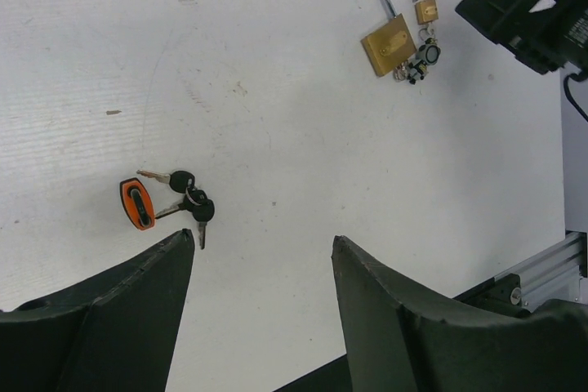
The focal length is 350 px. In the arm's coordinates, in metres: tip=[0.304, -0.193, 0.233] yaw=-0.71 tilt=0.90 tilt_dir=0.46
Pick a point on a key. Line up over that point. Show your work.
Key: pixel (180, 180)
Spot straight below the gripper: (171, 200)
Error right in the picture ~ 0.007 m
Error up in the picture ~ 0.021 m
Picture right, in the arm's axes = (cos(yaw), sin(yaw)) = (cos(-0.71), sin(-0.71)) = (0.758, -0.652)
Picture up, in the arm's axes = (-sin(yaw), cos(yaw)) = (0.652, 0.758)
Move = error right * picture right + error up * picture up = 0.007 * (0.758, -0.652) + 0.021 * (0.652, 0.758) = (0.019, 0.011) m
Goal = tip + move = (0.304, -0.193) + (0.019, 0.011) = (0.323, -0.182) m
Length of the move = sqrt(0.019**2 + 0.011**2) = 0.022 m
Lined up to begin with (within 0.02 m)? 0.022 >= 0.02, so no
